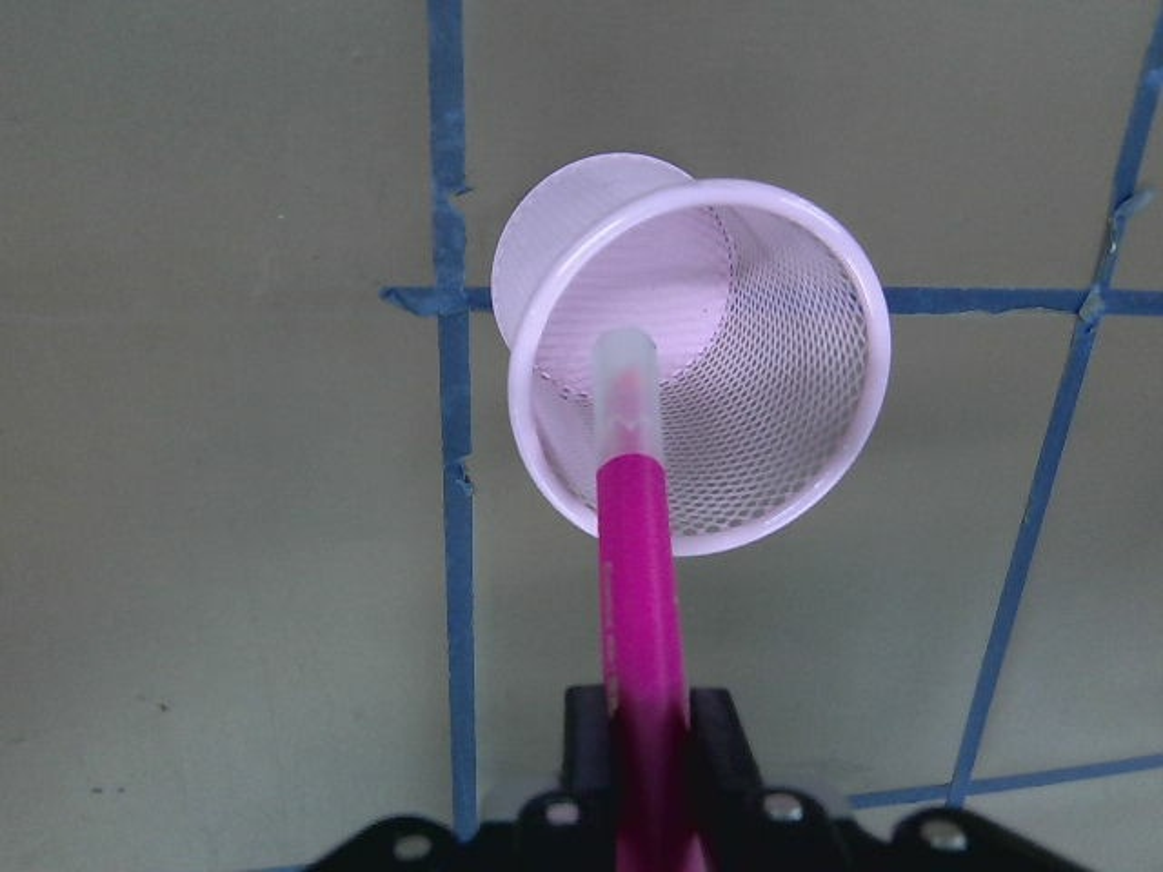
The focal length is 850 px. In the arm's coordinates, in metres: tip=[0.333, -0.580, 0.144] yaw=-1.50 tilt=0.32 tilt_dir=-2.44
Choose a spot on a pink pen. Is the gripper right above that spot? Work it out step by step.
Pink pen: pixel (640, 594)
Spot straight below the gripper: (647, 740)
Gap right in the image ≈ 0.002 m
Gap up in the image ≈ 0.023 m
Image right, in the arm's axes = (cos(yaw), sin(yaw)) = (cos(-1.50), sin(-1.50)) = (0.071, -0.997)
Image up, in the arm's axes = (-sin(yaw), cos(yaw)) = (0.997, 0.071)
Move = gap right * image right + gap up * image up = 0.002 * (0.071, -0.997) + 0.023 * (0.997, 0.071) = (0.023, 0.000) m
Target = tip + move = (0.333, -0.580) + (0.023, 0.000) = (0.356, -0.580) m
Length of the move = sqrt(0.023^2 + 0.000^2) = 0.023 m
Lined up (within 0.02 m)? 0.023 >= 0.02, so no
